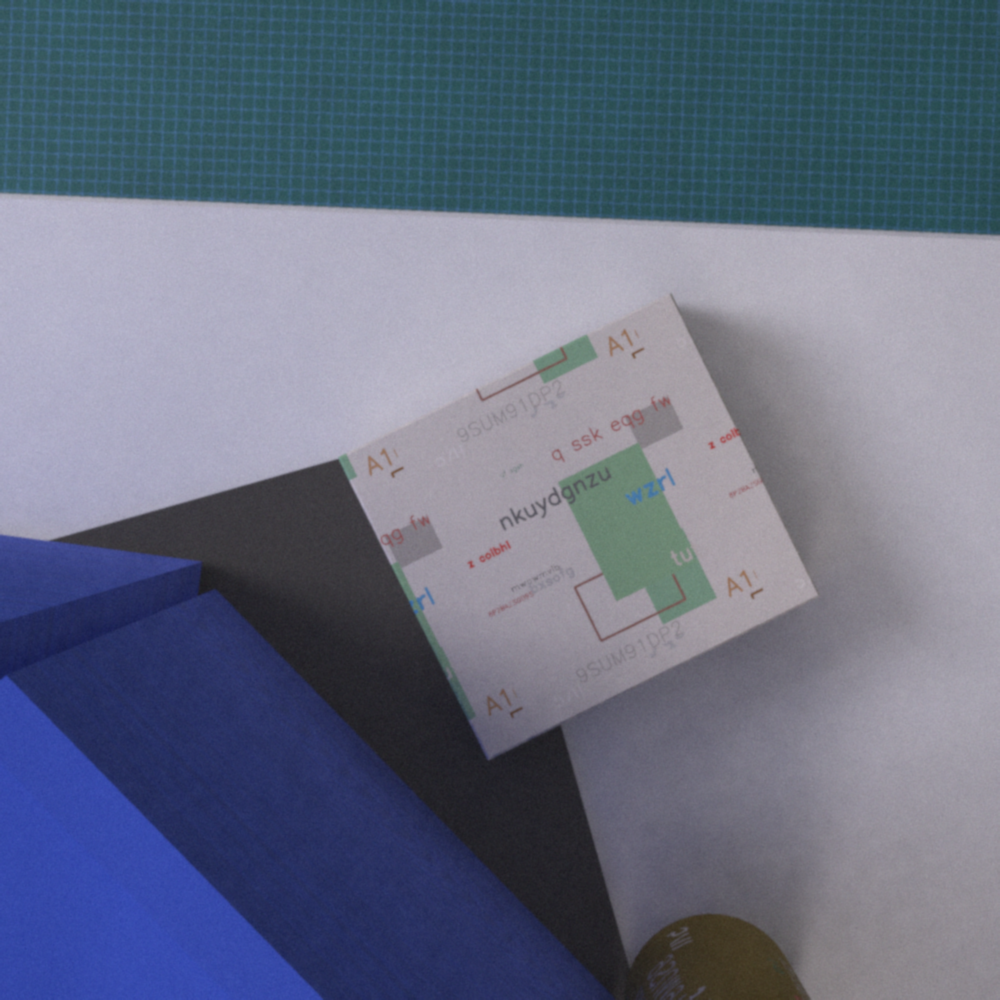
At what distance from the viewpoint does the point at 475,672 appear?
613 mm

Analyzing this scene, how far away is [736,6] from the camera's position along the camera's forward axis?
148.0cm

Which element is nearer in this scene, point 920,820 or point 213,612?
point 213,612

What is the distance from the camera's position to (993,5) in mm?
1480

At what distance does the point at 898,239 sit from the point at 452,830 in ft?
0.854

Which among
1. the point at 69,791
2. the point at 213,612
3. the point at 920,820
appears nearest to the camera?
the point at 69,791

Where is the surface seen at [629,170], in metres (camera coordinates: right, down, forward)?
(0.105, -0.267, 1.482)

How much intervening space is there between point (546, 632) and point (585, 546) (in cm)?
3.2

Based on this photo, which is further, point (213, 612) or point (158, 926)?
point (213, 612)

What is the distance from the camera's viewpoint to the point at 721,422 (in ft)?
2.006

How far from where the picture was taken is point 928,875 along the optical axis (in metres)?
0.646

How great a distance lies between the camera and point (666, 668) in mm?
613

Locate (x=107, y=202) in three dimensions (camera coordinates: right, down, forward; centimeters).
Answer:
(-13.8, -10.5, 64.2)

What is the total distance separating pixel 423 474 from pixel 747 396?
4.74 inches

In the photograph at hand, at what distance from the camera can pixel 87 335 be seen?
64.3cm

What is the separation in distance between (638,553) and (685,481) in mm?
29

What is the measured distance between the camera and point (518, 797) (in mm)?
643

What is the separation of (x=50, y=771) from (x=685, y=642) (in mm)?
287

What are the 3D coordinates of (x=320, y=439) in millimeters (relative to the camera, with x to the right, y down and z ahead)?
(-63, -21, 644)

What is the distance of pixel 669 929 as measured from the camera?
63.2 cm

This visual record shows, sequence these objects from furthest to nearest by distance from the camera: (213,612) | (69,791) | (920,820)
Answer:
(920,820) → (213,612) → (69,791)

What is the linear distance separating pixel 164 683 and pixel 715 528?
0.705 feet

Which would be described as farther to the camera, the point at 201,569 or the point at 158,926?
the point at 201,569
